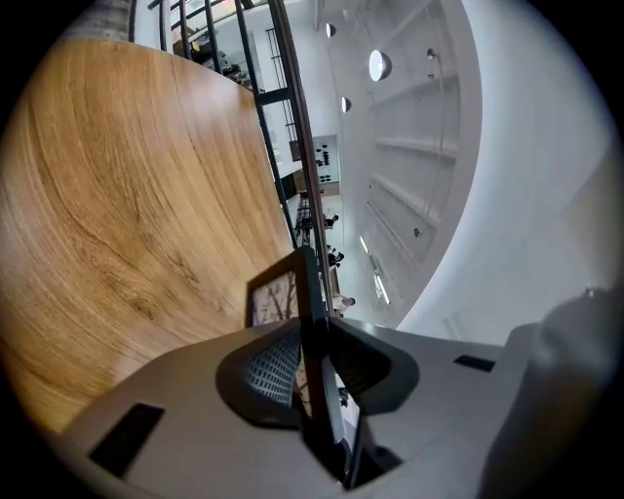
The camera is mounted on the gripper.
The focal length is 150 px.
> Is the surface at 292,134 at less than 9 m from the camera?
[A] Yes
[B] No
A
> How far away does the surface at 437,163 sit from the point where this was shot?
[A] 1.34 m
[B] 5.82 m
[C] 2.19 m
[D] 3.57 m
C
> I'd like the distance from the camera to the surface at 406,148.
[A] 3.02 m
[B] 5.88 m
A
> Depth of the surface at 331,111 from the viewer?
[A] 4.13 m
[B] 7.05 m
A
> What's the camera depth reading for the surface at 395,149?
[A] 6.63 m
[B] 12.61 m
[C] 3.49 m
C
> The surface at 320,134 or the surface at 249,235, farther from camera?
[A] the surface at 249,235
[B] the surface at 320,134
B
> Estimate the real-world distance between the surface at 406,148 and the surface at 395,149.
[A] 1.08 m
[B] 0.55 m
B
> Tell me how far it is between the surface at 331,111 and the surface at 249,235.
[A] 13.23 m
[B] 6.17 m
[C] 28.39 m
B
